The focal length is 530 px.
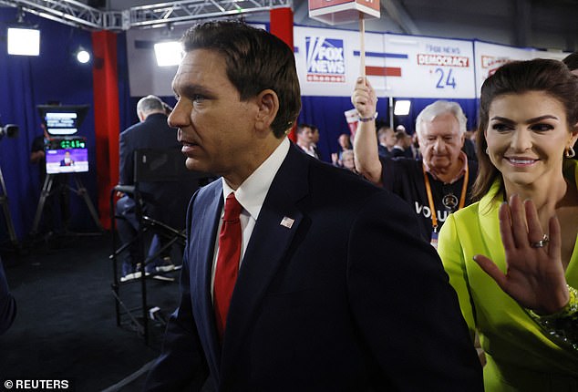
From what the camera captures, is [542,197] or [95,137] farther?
[95,137]

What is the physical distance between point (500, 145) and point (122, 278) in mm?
4475

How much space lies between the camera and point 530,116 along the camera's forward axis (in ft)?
3.74

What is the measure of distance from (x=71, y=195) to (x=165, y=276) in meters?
3.54

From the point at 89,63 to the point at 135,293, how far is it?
4934mm

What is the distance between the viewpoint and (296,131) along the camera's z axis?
289 inches

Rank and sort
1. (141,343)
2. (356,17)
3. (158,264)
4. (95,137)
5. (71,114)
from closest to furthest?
(356,17) → (141,343) → (158,264) → (71,114) → (95,137)

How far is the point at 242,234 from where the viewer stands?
44.4 inches

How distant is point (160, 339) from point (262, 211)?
9.14 ft

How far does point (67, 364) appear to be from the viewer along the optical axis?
3.18 meters

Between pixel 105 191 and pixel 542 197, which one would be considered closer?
pixel 542 197

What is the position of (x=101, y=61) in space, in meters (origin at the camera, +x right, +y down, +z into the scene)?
(-2.89, -2.07, 8.16)

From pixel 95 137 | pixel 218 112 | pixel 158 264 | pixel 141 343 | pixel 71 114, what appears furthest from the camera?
pixel 95 137

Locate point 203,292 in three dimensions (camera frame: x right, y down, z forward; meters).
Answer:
(-0.18, 0.21, 1.14)

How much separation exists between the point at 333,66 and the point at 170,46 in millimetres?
2362

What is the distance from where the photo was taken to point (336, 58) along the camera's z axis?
7668mm

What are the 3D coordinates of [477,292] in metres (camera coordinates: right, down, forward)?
(0.43, 0.22, 1.20)

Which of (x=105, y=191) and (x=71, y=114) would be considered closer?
(x=71, y=114)

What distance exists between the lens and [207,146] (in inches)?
43.3

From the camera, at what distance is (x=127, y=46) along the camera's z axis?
8039 mm

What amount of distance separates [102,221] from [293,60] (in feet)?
25.4

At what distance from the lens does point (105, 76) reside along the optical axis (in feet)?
26.8

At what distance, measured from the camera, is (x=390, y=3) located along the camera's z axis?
11359mm
